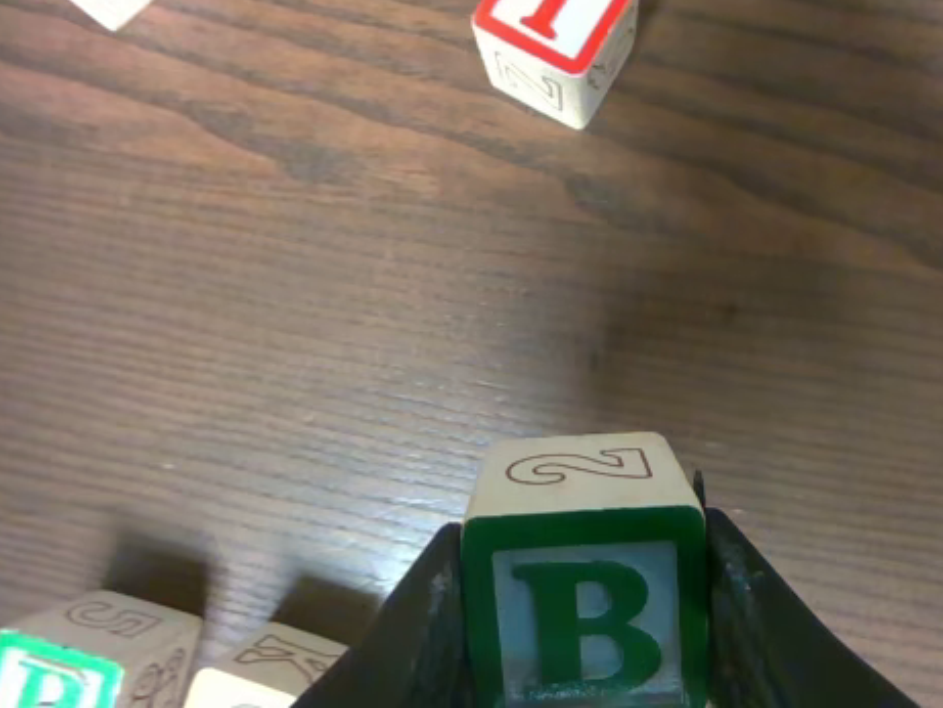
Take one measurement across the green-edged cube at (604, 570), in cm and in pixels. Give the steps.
Actual size ≈ 2.9 cm
Opposite edges: (463, 570), (704, 570)
Apparent size = 704 − 463 = 241 px
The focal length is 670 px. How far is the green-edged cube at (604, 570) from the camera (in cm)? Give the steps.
Depth = focal length × actual size ÷ apparent size = 670 × 2.9 ÷ 241 = 8.1 cm
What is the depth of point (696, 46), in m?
0.182
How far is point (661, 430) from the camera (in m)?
0.172
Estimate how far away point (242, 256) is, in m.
0.181
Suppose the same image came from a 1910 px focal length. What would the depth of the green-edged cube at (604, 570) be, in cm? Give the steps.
Depth = focal length × actual size ÷ apparent size = 1910 × 2.9 ÷ 241 = 23.0 cm
